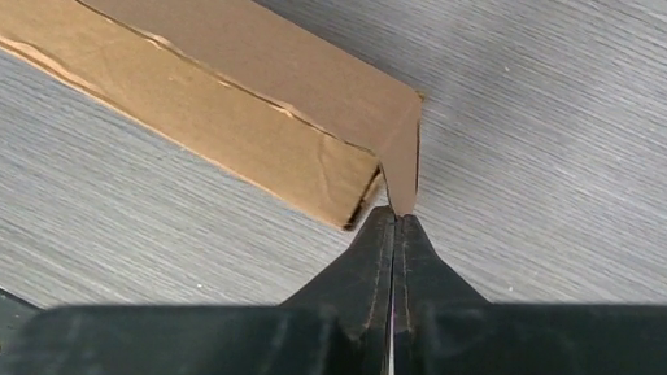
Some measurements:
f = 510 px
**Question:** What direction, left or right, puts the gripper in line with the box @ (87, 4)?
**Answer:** left

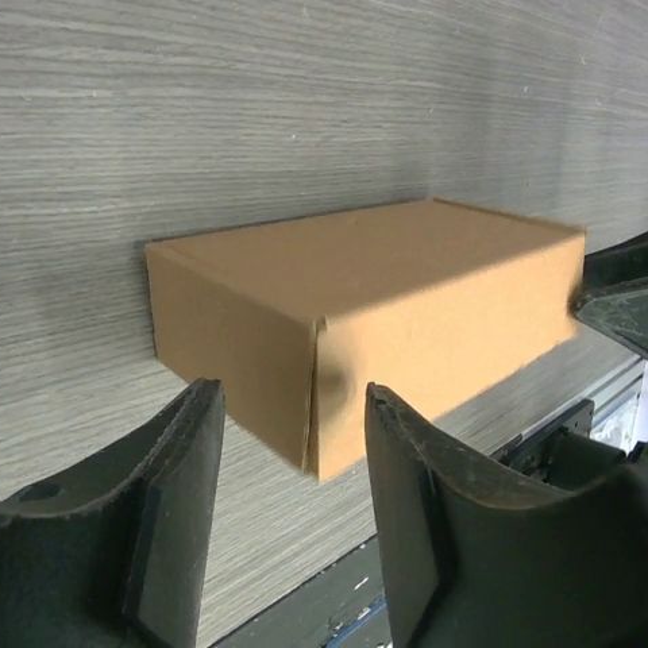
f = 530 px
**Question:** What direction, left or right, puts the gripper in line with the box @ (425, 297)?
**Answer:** right

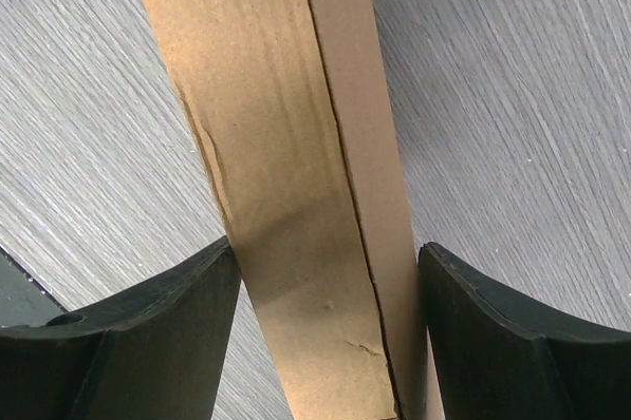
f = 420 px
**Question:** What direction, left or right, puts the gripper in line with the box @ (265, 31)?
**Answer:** left

